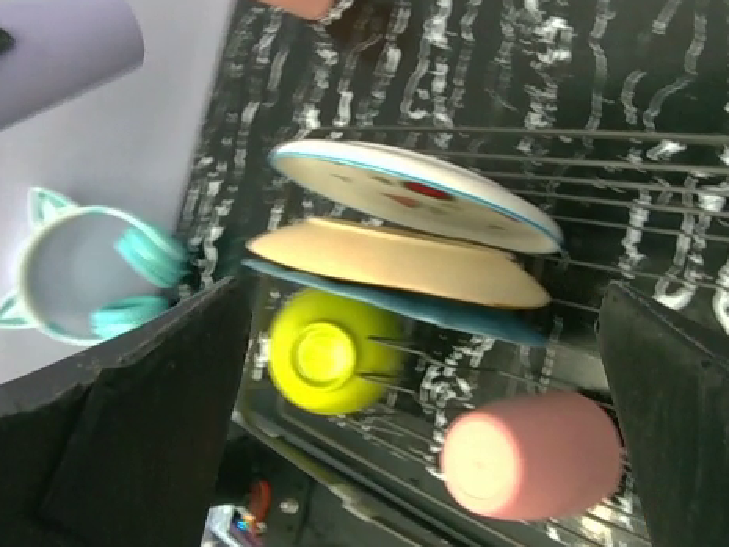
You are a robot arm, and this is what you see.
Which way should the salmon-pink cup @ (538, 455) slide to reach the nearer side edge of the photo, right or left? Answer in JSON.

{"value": "right"}

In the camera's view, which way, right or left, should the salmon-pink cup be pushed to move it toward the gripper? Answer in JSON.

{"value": "left"}

